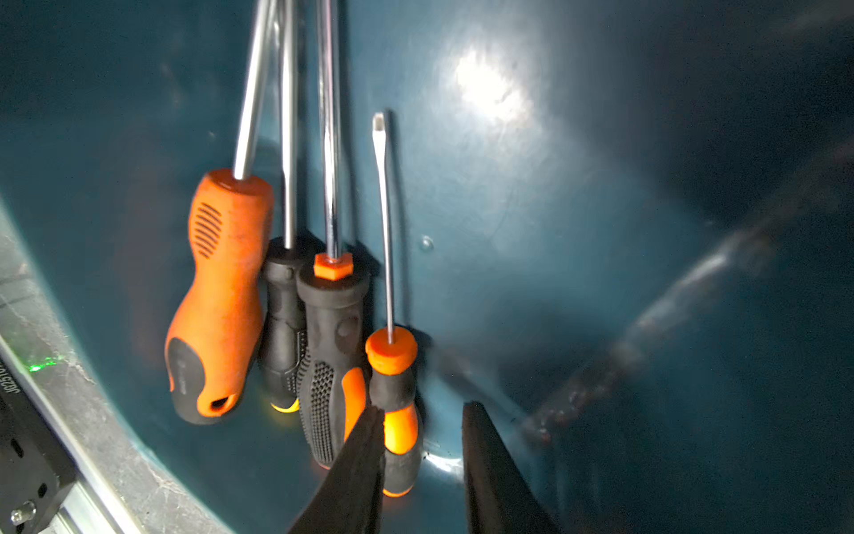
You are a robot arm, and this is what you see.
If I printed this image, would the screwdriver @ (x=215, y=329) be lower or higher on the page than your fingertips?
higher
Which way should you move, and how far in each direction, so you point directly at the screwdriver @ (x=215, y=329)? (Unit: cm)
left: 7.1 cm, up: 2.3 cm
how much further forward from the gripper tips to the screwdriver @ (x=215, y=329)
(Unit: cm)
roughly 1.8 cm
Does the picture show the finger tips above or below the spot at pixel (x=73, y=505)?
above
